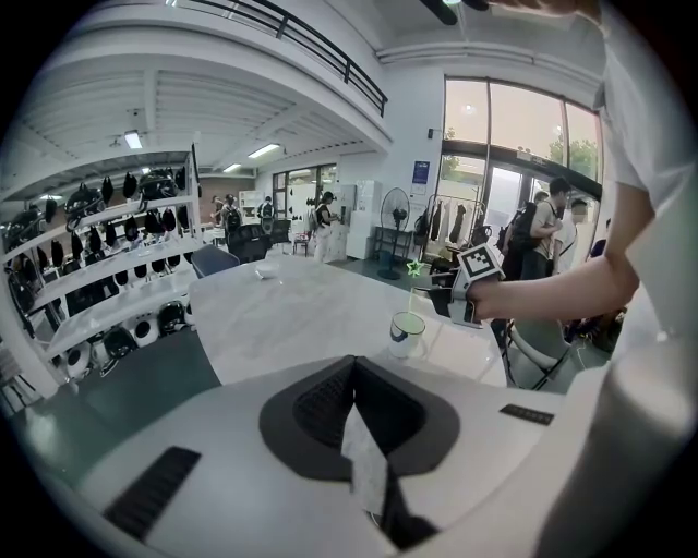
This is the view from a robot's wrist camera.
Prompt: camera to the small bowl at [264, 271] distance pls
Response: roughly 67.8cm

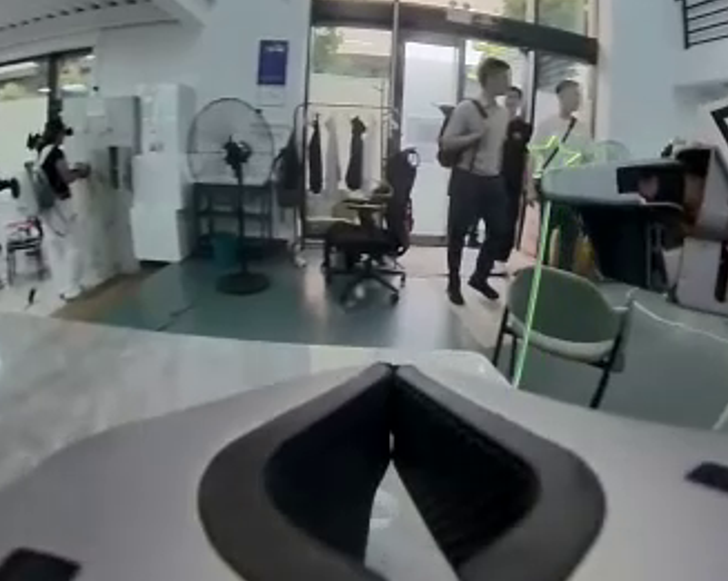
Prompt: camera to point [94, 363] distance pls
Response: roughly 53.0cm

